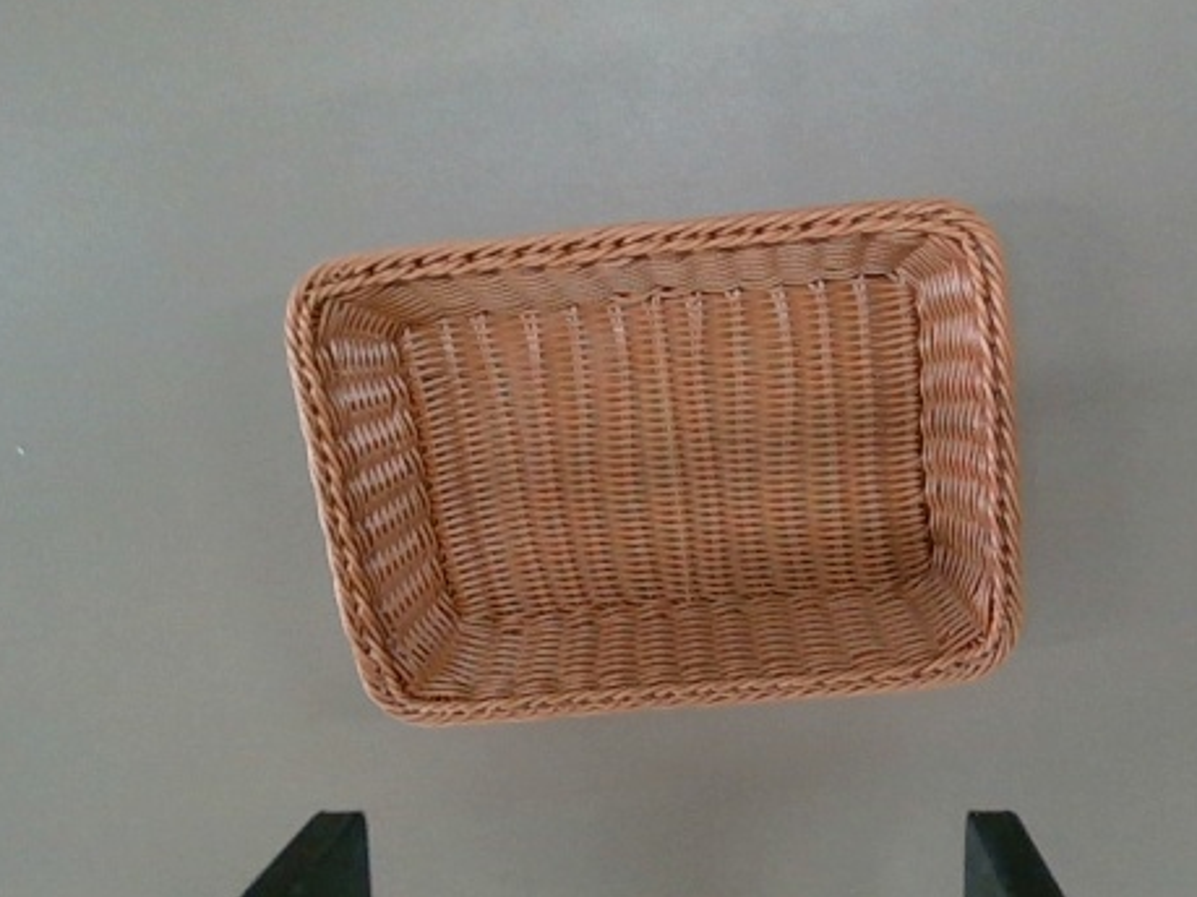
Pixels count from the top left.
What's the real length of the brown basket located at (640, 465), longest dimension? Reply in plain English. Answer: It measures roughly 0.336 m.
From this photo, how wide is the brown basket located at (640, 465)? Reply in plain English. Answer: Best guess: 0.237 m.
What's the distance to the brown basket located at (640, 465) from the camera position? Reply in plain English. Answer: 0.548 m.
